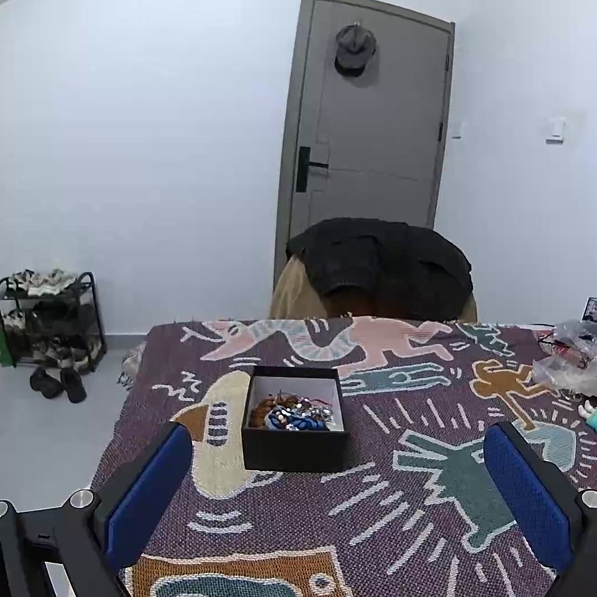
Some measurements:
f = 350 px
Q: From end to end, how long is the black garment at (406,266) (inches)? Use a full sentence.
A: Along its longest axis, the black garment at (406,266) measures 19.4 in.
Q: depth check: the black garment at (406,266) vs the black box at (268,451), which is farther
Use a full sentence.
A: Of the black garment at (406,266) and the black box at (268,451), the one sitting further away is the black garment.
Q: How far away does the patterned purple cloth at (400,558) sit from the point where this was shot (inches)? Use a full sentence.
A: The distance between the lens and the patterned purple cloth at (400,558) is 10.1 in.
